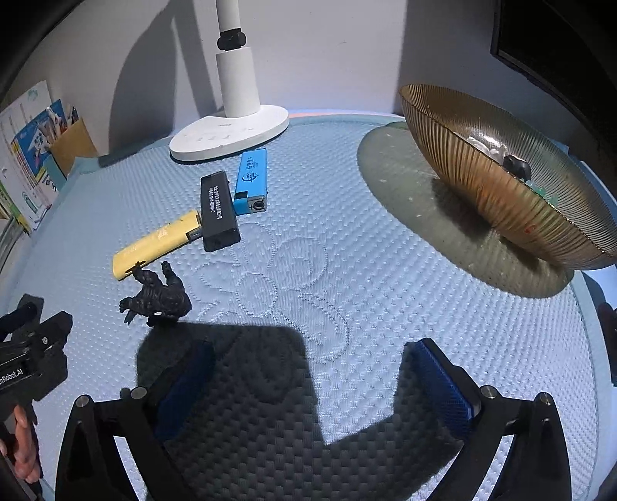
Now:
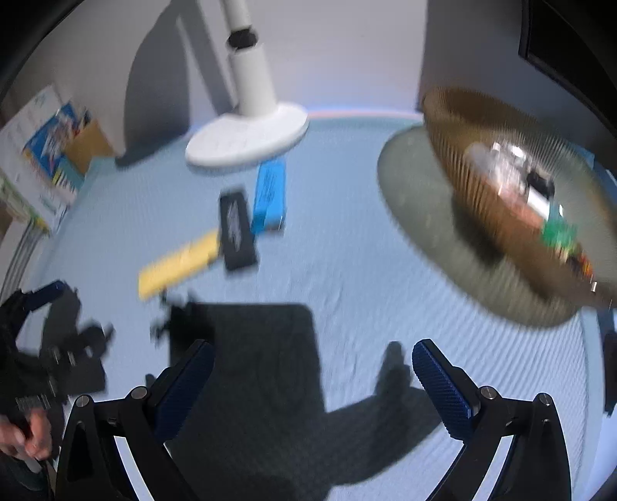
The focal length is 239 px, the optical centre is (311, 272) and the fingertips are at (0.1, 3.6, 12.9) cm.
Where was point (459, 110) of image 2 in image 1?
[433, 108]
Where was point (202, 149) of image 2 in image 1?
[185, 143]
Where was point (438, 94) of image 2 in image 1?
[415, 88]
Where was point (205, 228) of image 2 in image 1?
[185, 210]
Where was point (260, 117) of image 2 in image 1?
[243, 114]
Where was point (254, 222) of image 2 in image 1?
[235, 202]
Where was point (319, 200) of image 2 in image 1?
[301, 184]
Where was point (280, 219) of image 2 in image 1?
[262, 198]
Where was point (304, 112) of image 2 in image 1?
[285, 111]
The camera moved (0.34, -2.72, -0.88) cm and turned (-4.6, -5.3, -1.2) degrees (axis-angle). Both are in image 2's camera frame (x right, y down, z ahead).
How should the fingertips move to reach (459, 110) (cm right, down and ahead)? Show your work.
In image 1: (433, 108)
Lens distortion: too large to triangulate
Depth by eye ≈ 17.2 cm
Right of the camera ≈ 15.7 cm
Down from the camera ≈ -17.3 cm
From the fingertips = (right, down, depth) - fingertips = (15.7, -17.3, 17.2) - (0.1, 3.6, 12.9) = (15.6, -20.9, 4.3) cm
Between the fingers? no
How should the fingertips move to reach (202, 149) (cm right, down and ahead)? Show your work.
In image 1: (185, 143)
Lens distortion: too large to triangulate
Depth by eye ≈ 21.9 cm
Right of the camera ≈ -12.0 cm
Down from the camera ≈ -13.7 cm
From the fingertips = (right, down, depth) - fingertips = (-12.0, -13.7, 21.9) - (0.1, 3.6, 12.9) = (-12.1, -17.3, 9.0) cm
Between the fingers? no
